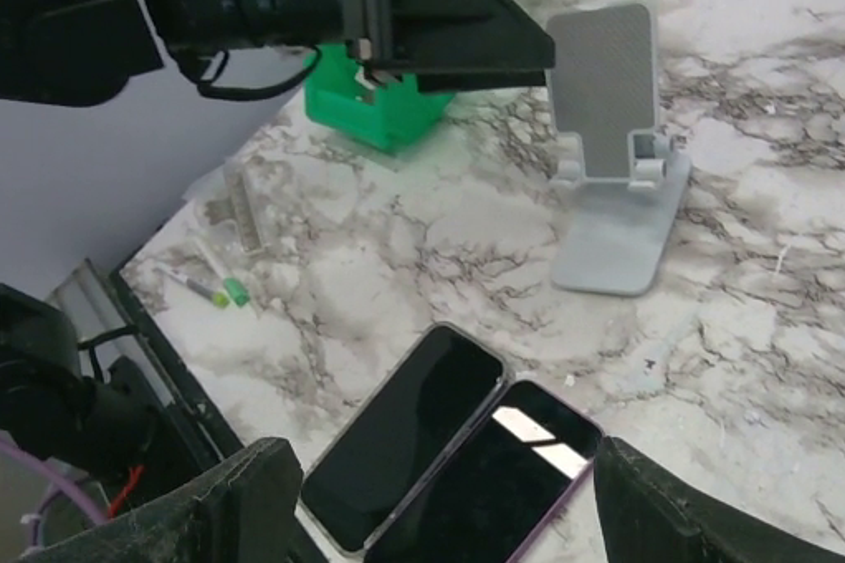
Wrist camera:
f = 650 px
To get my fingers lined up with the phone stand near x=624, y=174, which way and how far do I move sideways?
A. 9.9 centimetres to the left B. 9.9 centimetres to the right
B
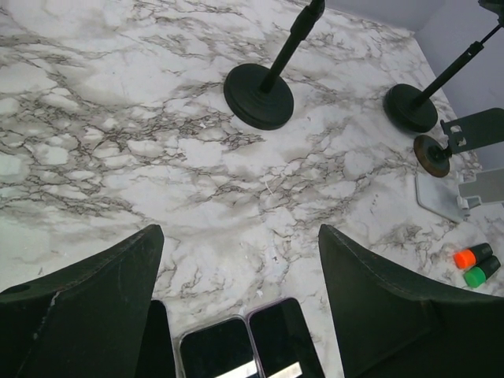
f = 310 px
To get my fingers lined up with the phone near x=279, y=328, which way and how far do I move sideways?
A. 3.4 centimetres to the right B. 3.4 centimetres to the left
A
